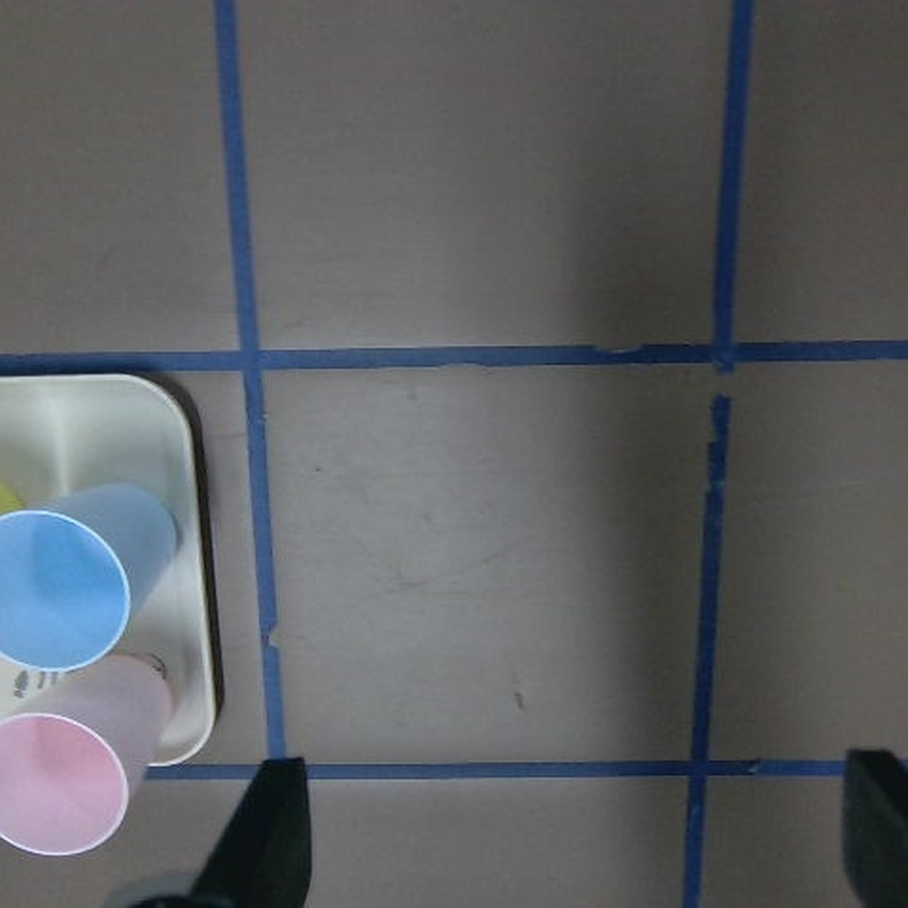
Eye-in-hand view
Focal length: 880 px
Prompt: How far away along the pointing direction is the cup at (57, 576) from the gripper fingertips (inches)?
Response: 10.4

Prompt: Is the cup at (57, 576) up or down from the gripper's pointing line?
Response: down

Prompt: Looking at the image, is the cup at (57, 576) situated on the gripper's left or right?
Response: left

